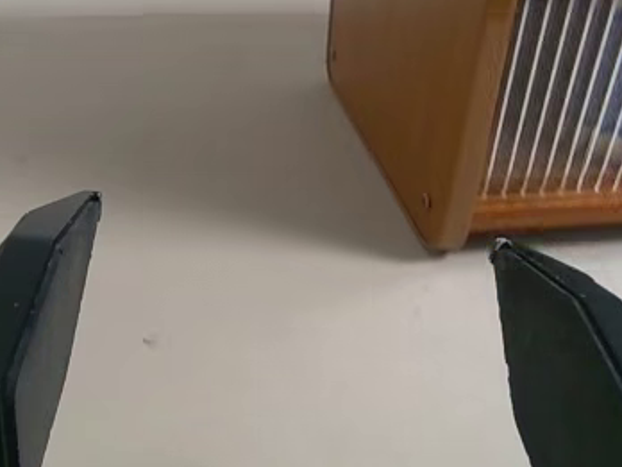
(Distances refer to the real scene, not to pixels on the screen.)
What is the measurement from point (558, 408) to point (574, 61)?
5.96 inches

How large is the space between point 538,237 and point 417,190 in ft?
0.146

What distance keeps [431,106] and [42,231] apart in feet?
0.545

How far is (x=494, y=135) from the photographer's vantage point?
0.728ft

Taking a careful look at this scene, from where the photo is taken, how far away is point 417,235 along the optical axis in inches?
9.53

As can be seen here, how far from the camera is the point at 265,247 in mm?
229

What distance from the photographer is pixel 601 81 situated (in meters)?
0.220

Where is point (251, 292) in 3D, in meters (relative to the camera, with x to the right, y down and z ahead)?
(-0.018, 0.018, 0.212)

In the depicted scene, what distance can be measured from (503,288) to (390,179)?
160mm

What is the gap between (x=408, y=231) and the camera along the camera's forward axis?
244 millimetres

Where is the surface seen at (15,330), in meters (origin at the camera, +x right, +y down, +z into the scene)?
(-0.030, 0.010, 0.070)

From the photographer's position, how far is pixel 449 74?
0.699ft

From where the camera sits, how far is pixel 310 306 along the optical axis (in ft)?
0.683

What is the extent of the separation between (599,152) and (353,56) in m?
0.111

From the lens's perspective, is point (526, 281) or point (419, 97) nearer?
point (526, 281)

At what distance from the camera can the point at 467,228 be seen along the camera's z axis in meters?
0.230

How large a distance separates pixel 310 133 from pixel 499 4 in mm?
122

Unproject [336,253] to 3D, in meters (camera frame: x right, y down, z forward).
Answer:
(0.008, 0.006, 0.229)

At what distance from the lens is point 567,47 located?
210mm
